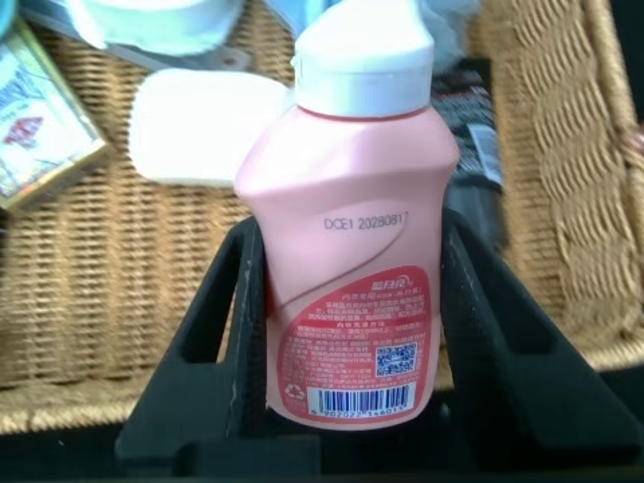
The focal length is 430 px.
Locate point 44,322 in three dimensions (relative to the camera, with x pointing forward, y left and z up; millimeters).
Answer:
(223, 146, -43)

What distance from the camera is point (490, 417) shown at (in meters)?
0.078

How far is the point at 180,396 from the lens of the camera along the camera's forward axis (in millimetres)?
70

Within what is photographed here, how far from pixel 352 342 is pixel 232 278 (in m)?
0.033

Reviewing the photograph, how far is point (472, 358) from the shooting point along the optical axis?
0.088 m

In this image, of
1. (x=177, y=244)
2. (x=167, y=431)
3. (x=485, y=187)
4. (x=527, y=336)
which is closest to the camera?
(x=167, y=431)

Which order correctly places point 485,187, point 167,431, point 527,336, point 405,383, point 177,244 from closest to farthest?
point 167,431 → point 527,336 → point 405,383 → point 485,187 → point 177,244

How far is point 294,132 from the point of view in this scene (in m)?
0.095

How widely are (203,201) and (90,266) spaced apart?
2.73 inches

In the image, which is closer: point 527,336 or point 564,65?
point 527,336

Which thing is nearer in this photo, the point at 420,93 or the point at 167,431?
the point at 167,431

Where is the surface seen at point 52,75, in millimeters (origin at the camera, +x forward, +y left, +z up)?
(225, 144, 88)

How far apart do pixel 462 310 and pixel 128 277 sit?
19.1 cm

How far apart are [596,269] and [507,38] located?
6.02 inches

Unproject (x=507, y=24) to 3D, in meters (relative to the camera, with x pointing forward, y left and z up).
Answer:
(0.275, -0.118, 0.137)

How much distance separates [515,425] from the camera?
67mm

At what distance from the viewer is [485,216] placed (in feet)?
0.682

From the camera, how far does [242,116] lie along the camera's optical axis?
8.68 inches

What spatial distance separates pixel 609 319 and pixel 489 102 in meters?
0.128

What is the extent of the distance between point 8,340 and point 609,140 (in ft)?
1.047

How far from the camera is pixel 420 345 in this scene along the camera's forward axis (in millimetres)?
110

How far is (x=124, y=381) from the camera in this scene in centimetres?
21.5
